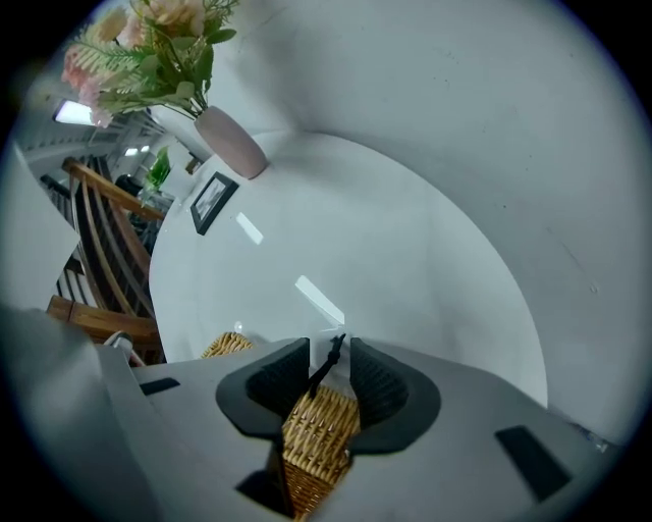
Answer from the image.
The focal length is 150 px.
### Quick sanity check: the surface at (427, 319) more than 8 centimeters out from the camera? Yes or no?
yes

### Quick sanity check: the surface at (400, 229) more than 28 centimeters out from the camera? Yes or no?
no

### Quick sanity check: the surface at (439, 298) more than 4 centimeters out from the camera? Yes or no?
yes

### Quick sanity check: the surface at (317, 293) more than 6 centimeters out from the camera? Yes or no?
yes

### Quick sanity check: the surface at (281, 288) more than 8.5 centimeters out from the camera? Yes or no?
yes

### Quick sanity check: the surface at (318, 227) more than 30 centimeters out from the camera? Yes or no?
no

